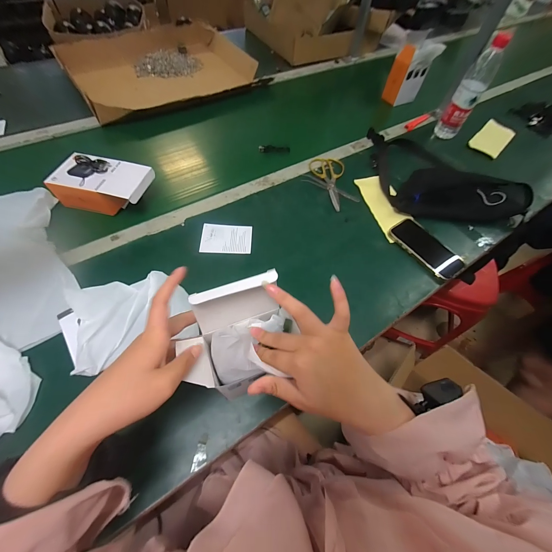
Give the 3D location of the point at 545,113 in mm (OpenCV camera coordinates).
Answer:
(869, -525, 814)

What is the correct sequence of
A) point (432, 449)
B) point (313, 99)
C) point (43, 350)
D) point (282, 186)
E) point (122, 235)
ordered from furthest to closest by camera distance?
point (313, 99) > point (282, 186) > point (122, 235) > point (43, 350) > point (432, 449)

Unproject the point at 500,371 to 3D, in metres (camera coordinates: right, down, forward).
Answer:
(1.099, 0.467, 1.237)

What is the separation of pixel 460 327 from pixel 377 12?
1.136 metres

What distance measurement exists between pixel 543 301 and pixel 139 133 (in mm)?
1593

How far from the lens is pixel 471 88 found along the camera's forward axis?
2.082 feet

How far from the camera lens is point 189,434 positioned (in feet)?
1.058

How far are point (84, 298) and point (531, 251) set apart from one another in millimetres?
1544

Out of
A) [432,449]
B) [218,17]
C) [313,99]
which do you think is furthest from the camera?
[218,17]

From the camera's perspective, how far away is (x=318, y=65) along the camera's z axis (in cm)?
94.4

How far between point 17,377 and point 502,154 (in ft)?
3.811

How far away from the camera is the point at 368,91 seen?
3.632 ft

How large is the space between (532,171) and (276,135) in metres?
0.795

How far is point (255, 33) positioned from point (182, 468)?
1.355 m

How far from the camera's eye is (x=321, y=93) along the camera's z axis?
98.3 centimetres

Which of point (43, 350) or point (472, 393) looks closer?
point (472, 393)

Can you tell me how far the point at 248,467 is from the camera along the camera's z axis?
0.849 feet

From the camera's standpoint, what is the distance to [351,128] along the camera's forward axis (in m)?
1.177

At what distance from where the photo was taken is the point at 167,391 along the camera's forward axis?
0.682 ft

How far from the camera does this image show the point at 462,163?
692 mm

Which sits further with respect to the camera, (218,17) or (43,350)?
(218,17)

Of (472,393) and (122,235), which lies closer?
(472,393)

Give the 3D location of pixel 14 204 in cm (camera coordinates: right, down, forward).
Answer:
(-46.7, -12.8, 45.1)
